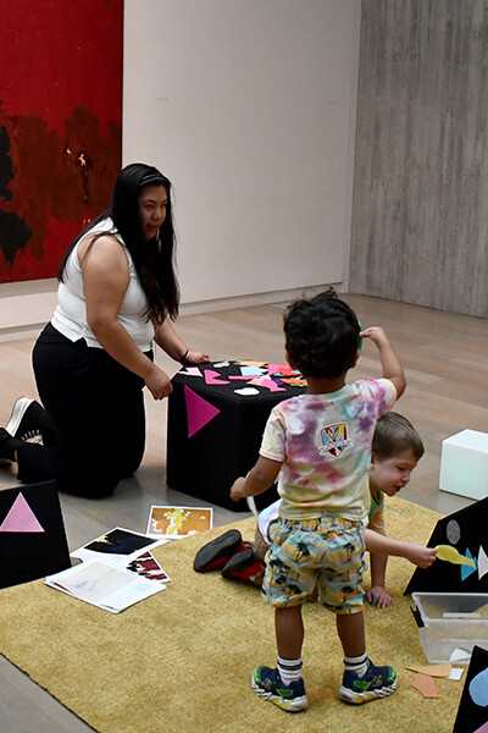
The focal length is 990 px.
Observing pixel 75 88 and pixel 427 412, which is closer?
pixel 427 412

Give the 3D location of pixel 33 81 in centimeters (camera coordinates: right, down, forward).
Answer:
(-105, -143, 498)

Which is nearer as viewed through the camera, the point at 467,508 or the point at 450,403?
the point at 467,508

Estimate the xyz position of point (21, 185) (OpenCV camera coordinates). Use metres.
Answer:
(-1.13, -0.92, 5.03)

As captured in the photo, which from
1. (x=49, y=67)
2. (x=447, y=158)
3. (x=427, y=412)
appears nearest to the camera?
(x=427, y=412)

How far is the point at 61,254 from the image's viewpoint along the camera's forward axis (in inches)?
208

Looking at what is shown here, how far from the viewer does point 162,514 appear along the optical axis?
307 centimetres

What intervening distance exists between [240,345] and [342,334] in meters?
3.41

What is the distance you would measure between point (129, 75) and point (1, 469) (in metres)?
2.76

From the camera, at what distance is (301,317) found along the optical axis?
1.89 m

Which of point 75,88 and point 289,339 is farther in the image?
point 75,88

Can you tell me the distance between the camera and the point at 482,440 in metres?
3.39

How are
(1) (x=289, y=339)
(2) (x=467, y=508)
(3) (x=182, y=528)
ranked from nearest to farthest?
(1) (x=289, y=339)
(2) (x=467, y=508)
(3) (x=182, y=528)

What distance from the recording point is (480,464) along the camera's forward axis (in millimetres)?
3285

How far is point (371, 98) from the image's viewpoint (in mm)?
6555

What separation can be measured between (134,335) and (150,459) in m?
0.62

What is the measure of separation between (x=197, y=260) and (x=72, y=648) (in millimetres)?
3967

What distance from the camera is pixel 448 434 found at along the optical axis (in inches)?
154

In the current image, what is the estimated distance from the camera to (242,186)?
6133 mm

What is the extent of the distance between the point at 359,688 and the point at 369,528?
20.0 inches

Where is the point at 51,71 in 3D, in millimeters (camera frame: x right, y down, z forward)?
(-972, -1491, 5027)

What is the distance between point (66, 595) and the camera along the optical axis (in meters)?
2.50

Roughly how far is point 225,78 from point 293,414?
4316 mm
